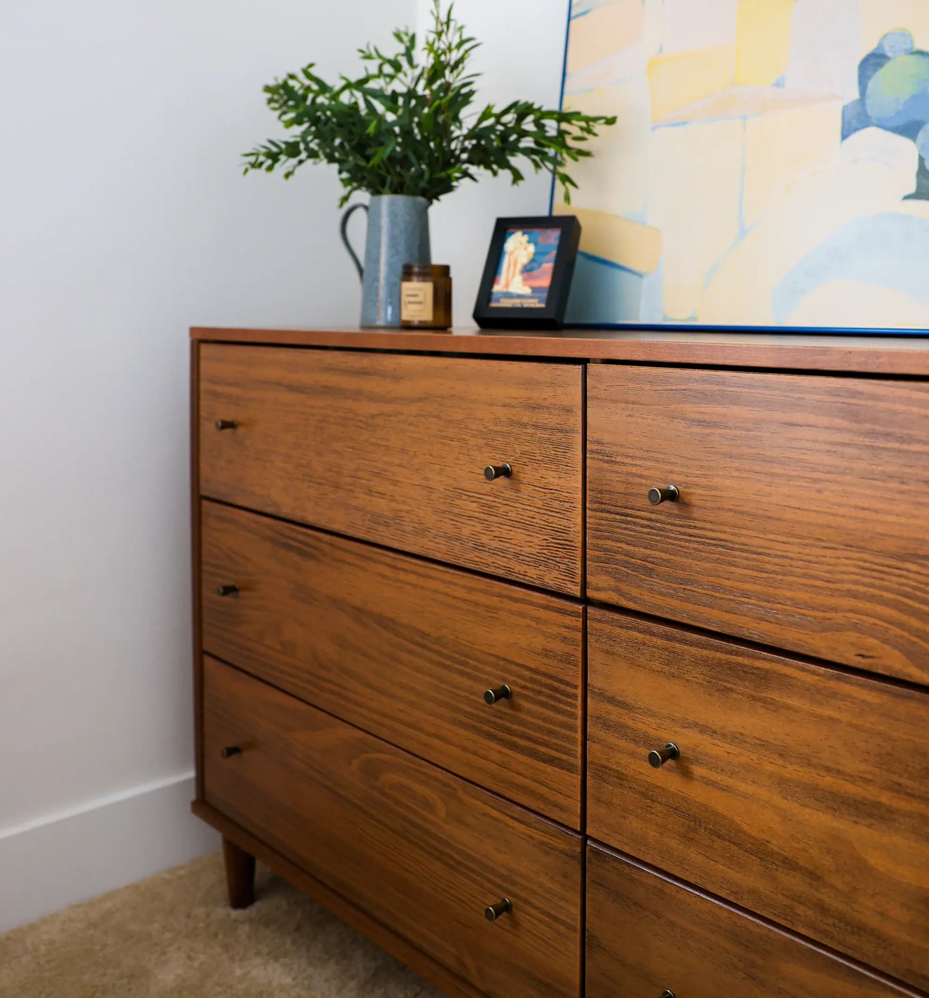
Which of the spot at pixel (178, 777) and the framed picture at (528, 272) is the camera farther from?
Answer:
spot at pixel (178, 777)
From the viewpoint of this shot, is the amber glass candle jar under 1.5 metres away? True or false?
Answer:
False
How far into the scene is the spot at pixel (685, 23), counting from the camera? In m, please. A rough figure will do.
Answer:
2.2
